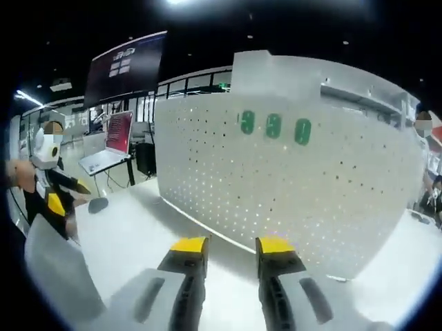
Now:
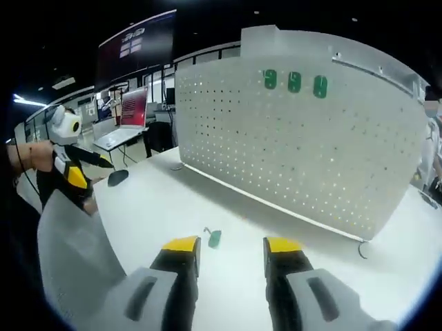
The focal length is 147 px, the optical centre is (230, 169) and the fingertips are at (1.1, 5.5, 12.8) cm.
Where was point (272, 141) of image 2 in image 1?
[249, 188]
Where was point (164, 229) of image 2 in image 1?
[142, 264]
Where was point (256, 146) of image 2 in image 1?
[230, 192]
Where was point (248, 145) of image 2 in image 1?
[222, 191]
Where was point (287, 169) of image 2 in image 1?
[262, 218]
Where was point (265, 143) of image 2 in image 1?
[240, 190]
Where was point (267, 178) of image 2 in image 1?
[242, 225]
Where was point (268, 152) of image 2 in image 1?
[242, 199]
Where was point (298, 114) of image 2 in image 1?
[277, 163]
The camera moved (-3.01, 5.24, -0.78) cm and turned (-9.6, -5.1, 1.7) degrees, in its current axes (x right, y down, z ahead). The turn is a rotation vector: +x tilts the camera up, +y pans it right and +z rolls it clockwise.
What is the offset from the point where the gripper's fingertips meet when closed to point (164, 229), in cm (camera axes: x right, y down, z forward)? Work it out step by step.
Same point in image 1: (142, 264)
Lens distortion: too large to triangulate
Estimated depth ≈ 30.0 cm
Right of the camera ≈ -15.4 cm
Down from the camera ≈ 14.1 cm
Offset = (right, down, depth) - fingertips = (-15.4, 14.1, 30.0) - (1.1, 5.5, 12.8) = (-16.5, 8.6, 17.2) cm
Would the fingertips close on that exact spot? no
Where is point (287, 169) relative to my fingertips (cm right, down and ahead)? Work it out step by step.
Same point in image 1: (262, 218)
Lens distortion: too large to triangulate
Estimated depth ≈ 31.4 cm
Right of the camera ≈ 13.0 cm
Down from the camera ≈ 0.0 cm
Offset = (right, down, depth) - fingertips = (13.0, 0.0, 31.4) - (1.1, 5.5, 12.8) = (11.9, -5.5, 18.6) cm
Would the fingertips close on that exact spot? no
